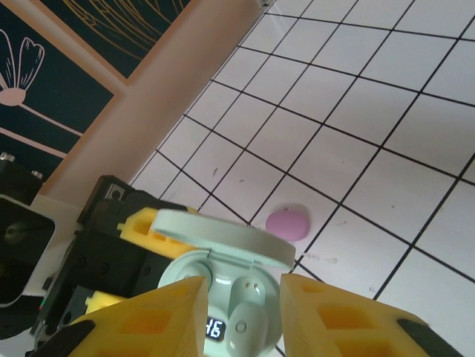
Planning a pinch grasp on the tile @ (x=398, y=193): how wide is it?
3.7 in
Could you estimate how far the tile @ (x=398, y=193) is from the camera?
14.8 in
